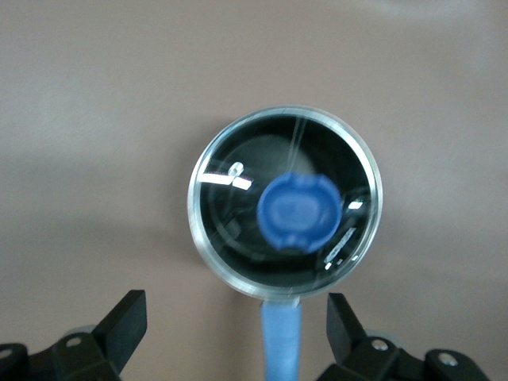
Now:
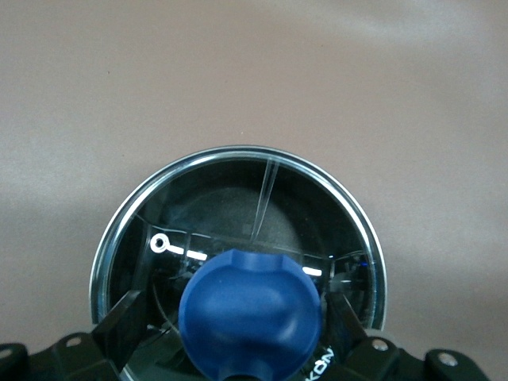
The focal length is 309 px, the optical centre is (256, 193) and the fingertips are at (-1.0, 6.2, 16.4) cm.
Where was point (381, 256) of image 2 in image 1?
[379, 189]
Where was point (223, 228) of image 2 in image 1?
[263, 166]
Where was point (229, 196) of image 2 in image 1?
[267, 142]
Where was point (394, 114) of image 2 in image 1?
[398, 80]
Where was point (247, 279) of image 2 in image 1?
[297, 192]
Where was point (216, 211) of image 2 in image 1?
[257, 154]
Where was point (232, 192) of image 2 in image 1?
[269, 139]
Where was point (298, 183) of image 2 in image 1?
[320, 133]
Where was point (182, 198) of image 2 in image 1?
[232, 144]
